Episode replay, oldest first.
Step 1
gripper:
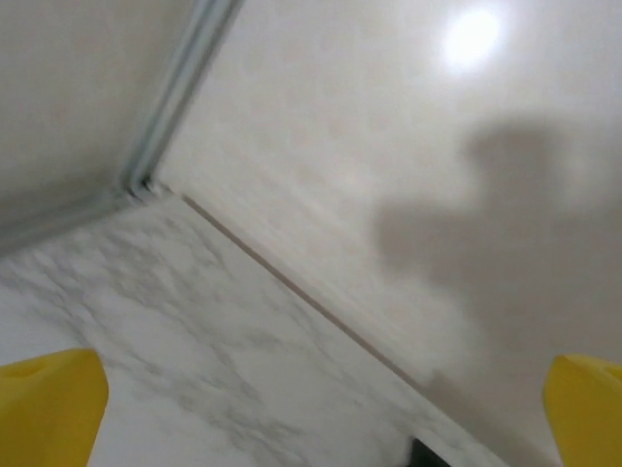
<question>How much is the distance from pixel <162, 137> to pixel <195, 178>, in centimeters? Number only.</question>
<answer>6.3</answer>
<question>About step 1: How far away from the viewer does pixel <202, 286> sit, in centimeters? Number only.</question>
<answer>47.5</answer>
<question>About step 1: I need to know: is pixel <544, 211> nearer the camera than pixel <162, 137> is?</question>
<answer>yes</answer>
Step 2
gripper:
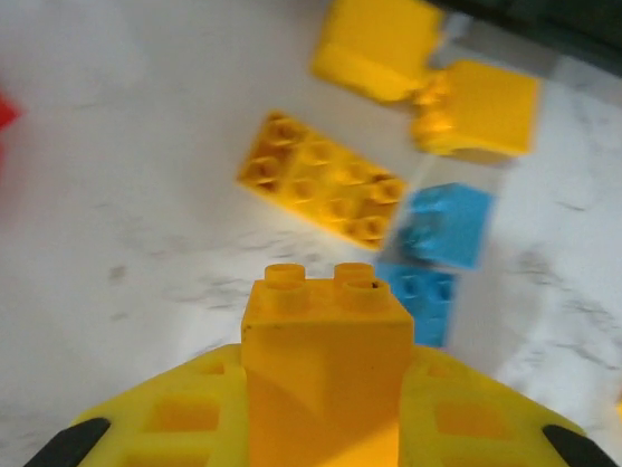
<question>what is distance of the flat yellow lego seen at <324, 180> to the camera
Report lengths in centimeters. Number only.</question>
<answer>17.0</answer>
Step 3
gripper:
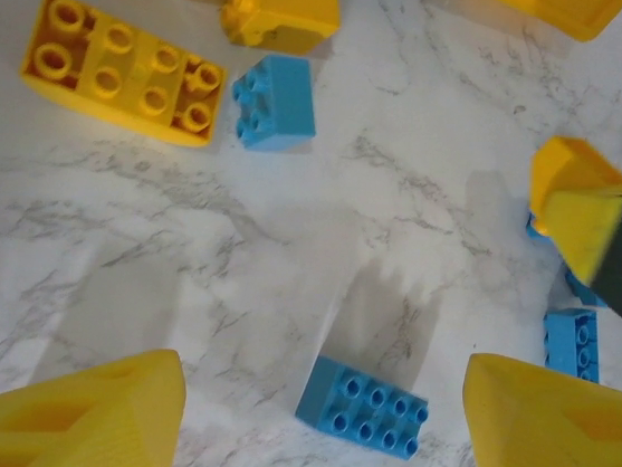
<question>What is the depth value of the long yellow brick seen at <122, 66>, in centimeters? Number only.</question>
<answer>15.3</answer>
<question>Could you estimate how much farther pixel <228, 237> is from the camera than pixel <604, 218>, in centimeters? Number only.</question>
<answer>4.3</answer>
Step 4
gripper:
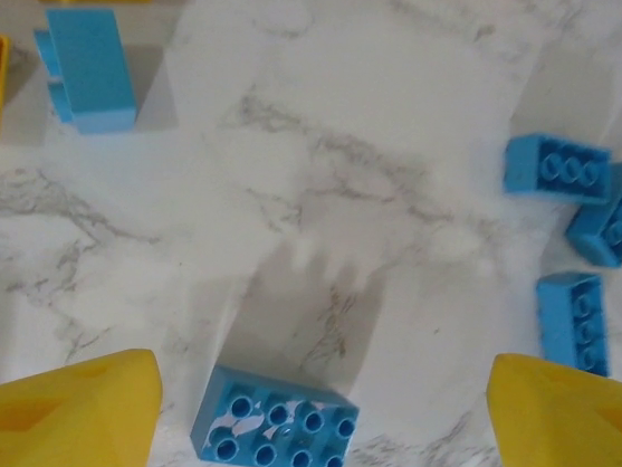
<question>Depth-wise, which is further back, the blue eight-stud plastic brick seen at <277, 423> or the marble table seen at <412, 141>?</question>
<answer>marble table</answer>
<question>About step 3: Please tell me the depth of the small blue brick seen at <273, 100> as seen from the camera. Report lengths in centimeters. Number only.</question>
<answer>17.0</answer>
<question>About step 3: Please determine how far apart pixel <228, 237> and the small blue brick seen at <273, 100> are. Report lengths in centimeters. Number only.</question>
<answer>6.2</answer>
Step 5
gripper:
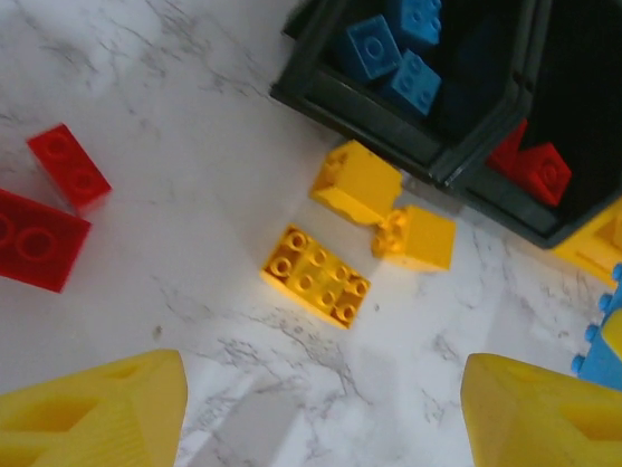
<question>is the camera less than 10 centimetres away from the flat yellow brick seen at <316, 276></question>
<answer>no</answer>
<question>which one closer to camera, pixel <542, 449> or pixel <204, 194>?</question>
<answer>pixel <542, 449></answer>
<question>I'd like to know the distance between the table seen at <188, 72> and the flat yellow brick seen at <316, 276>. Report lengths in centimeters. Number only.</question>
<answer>13.0</answer>
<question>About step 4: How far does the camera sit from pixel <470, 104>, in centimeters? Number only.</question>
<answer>23.7</answer>
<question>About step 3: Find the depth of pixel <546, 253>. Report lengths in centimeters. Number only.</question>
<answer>31.7</answer>
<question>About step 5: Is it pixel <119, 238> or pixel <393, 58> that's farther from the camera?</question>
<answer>pixel <393, 58></answer>
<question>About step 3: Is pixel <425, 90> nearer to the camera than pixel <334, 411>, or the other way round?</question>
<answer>pixel <334, 411></answer>
